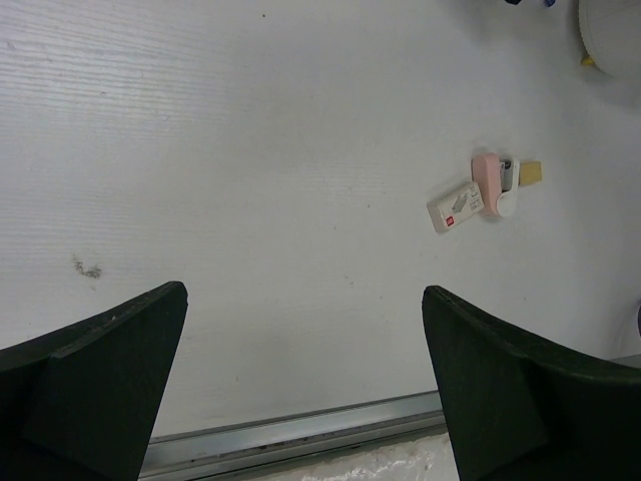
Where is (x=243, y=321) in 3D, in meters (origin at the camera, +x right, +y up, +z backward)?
(-0.061, -0.063, -0.332)

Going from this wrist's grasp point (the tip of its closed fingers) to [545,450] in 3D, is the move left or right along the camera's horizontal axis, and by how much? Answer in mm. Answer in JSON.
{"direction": "right", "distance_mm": 47}

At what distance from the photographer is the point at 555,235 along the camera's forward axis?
1.493 feet

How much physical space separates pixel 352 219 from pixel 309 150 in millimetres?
72

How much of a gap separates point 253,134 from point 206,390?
0.707ft

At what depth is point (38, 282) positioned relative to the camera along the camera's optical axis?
10.81 inches

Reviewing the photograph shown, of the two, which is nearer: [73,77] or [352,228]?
[73,77]

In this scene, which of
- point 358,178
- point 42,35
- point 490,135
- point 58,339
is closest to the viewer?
point 58,339

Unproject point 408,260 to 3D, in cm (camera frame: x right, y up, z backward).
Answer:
(9.0, -1.3, -38.5)

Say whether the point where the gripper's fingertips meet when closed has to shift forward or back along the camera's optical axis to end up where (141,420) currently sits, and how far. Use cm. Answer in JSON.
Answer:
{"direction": "back", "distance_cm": 3.7}

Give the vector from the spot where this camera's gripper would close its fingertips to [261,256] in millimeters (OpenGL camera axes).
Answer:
(-40, 9, -182)

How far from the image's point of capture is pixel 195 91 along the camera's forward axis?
299mm

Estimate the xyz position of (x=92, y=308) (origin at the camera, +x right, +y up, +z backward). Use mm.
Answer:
(-167, -46, -289)

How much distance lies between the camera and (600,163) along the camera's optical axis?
0.471 metres

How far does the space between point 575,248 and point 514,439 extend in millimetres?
478

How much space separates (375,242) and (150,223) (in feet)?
0.641

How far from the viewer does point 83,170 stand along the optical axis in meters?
0.277

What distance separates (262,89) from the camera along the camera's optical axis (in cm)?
31.7

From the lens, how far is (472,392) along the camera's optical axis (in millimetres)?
102

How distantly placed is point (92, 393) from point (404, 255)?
0.325 metres

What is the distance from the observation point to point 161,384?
0.419 feet

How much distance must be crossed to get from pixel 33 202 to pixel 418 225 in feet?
1.044

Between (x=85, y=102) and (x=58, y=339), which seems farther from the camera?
(x=85, y=102)

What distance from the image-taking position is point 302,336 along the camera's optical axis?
353mm

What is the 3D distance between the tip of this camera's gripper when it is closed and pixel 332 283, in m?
0.210

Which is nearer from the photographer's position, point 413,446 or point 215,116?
point 215,116

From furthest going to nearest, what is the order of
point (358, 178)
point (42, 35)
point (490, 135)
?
point (490, 135) > point (358, 178) > point (42, 35)
